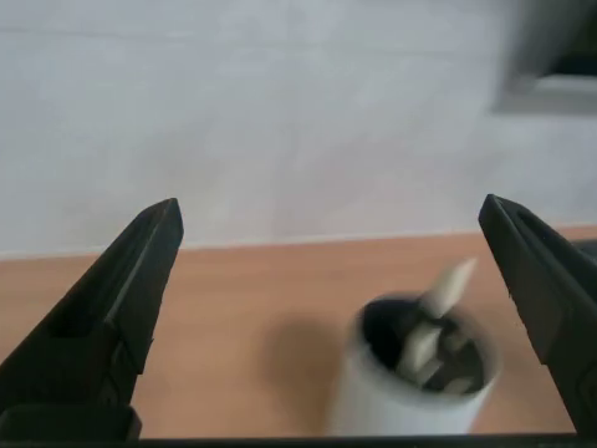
camera depth of point (581, 88): 78.5 centimetres
depth at the holder at (411, 380): 37.6 centimetres
point (419, 322) camera range: 41.9 centimetres
point (32, 46) vs point (209, 232) nearer: point (32, 46)
